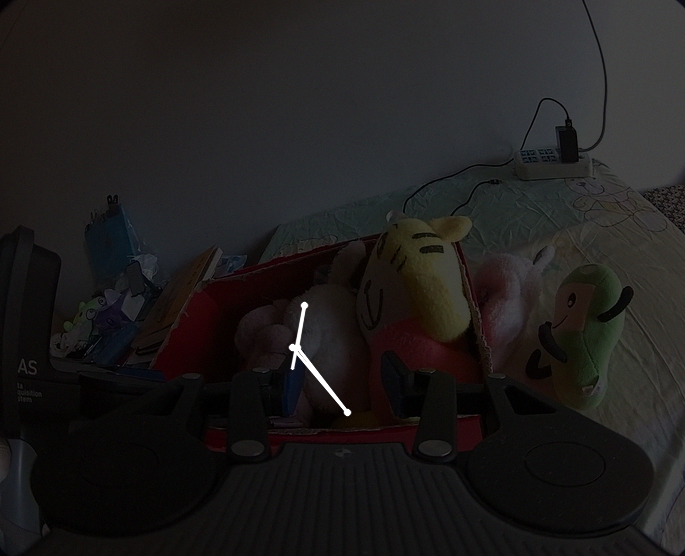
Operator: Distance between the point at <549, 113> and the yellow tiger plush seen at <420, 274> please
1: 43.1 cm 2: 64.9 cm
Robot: 2
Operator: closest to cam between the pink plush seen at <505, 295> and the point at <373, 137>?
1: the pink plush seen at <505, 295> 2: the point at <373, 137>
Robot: 1
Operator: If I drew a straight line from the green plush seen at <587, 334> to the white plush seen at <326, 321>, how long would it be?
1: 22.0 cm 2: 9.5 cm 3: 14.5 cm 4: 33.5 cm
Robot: 1
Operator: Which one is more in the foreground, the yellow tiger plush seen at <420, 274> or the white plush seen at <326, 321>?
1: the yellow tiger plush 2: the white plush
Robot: 1
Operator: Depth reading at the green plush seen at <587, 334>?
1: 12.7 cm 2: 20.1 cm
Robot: 2
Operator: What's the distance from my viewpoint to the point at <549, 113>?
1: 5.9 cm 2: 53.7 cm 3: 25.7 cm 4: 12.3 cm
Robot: 2
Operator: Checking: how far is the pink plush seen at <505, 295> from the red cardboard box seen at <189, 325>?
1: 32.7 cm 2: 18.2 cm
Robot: 1
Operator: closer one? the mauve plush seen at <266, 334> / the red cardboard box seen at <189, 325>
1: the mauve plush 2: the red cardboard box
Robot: 1
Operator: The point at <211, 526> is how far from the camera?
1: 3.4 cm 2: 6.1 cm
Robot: 1
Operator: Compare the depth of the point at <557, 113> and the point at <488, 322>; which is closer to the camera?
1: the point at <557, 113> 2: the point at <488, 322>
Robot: 2
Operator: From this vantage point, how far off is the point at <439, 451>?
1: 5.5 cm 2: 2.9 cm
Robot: 1
